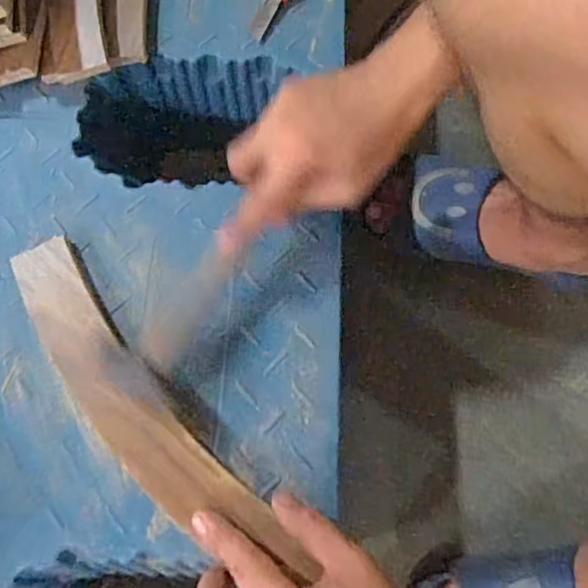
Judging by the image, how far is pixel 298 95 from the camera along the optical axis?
40.9cm

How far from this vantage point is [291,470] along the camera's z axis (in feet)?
1.530

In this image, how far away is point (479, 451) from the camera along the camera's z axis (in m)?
0.607

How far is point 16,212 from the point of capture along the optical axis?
1.712 ft

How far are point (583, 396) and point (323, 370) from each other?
0.947ft

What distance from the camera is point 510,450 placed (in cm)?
60.3

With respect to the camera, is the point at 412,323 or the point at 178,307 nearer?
the point at 178,307

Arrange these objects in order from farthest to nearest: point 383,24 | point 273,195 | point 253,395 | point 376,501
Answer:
point 383,24 → point 376,501 → point 253,395 → point 273,195

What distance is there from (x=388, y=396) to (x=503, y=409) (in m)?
0.114

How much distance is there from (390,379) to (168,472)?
0.858 feet

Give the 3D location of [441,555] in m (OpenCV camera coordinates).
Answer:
(0.129, 0.217, 0.567)

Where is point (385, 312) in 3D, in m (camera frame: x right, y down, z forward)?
(0.098, 0.014, 0.644)

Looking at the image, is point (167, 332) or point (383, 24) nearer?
point (167, 332)

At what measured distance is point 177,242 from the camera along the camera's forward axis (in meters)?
0.507

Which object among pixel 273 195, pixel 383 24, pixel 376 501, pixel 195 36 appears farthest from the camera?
pixel 383 24

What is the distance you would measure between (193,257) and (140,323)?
66mm

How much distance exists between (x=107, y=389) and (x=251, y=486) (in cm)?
12.8

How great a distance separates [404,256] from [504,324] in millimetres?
124

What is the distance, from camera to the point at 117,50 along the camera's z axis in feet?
1.755

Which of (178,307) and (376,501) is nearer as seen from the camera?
(178,307)

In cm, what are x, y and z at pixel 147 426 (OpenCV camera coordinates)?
(-10.6, 9.0, 46.9)

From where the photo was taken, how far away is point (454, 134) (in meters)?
0.613

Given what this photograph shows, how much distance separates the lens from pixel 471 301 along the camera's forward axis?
634 millimetres
